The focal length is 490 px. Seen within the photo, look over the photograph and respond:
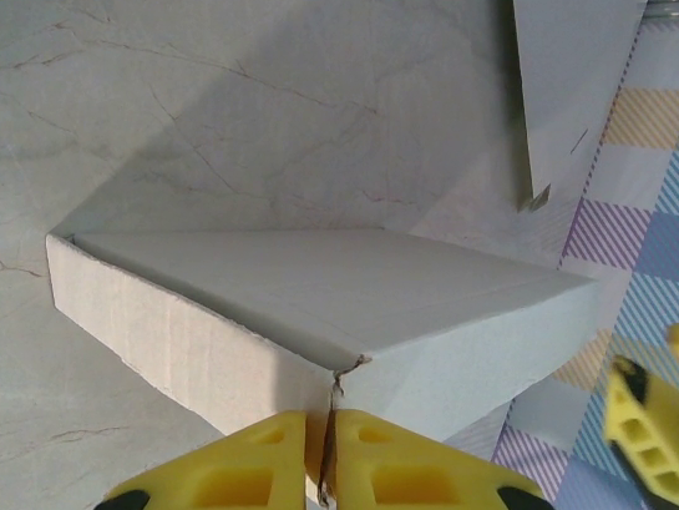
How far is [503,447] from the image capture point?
0.727m

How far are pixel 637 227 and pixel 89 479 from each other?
28.79 inches

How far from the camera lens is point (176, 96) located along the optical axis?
0.185m

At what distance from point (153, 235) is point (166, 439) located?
10.2 cm

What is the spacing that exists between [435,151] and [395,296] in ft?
0.749

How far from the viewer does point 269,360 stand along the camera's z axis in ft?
0.319

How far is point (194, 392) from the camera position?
11.9 centimetres

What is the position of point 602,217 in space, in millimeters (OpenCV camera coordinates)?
(380, -54, 722)

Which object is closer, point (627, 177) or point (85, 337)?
point (85, 337)

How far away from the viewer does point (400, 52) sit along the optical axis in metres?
0.286

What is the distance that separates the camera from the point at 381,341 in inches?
3.97

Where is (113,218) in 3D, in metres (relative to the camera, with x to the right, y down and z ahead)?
(-0.084, -0.013, 0.178)

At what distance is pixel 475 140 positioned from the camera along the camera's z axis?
0.387 metres

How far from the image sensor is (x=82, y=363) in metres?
0.183

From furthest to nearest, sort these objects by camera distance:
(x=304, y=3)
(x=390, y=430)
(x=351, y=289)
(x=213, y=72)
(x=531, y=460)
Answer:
(x=531, y=460)
(x=304, y=3)
(x=213, y=72)
(x=351, y=289)
(x=390, y=430)

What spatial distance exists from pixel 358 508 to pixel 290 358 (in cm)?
3.7

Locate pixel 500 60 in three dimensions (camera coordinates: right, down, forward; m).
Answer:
(0.125, -0.151, 0.384)

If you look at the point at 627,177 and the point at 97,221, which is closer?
the point at 97,221

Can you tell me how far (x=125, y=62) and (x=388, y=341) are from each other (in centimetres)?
13.7

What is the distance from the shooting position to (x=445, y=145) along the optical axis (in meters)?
0.352

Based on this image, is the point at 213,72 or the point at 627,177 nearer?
the point at 213,72

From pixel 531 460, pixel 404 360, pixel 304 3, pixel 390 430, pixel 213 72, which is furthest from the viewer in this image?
pixel 531 460

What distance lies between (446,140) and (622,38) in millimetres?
424
